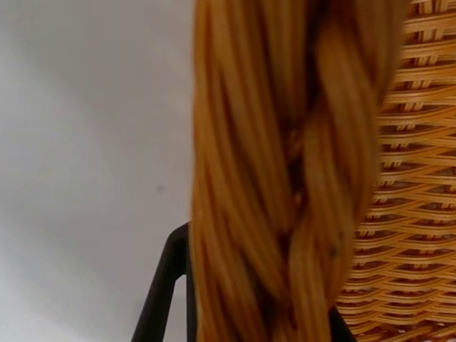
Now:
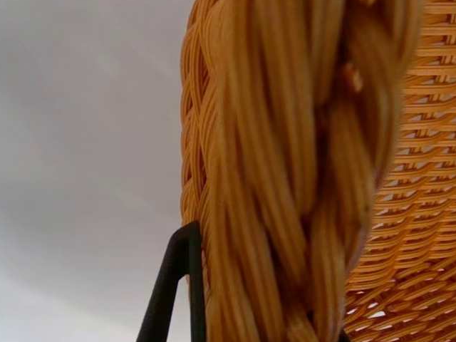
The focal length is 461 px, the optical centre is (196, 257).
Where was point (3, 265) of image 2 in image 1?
out of view
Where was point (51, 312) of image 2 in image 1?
out of view
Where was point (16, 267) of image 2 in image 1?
out of view
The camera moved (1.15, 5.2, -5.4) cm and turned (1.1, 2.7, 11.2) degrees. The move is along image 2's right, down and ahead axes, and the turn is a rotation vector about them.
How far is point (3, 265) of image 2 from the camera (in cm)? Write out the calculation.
Same point in image 1: out of view, so can't triangulate
Depth by eye ≈ 22.5 cm
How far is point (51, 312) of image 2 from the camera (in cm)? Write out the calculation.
Same point in image 1: out of view, so can't triangulate
Depth by eye ≈ 25.0 cm
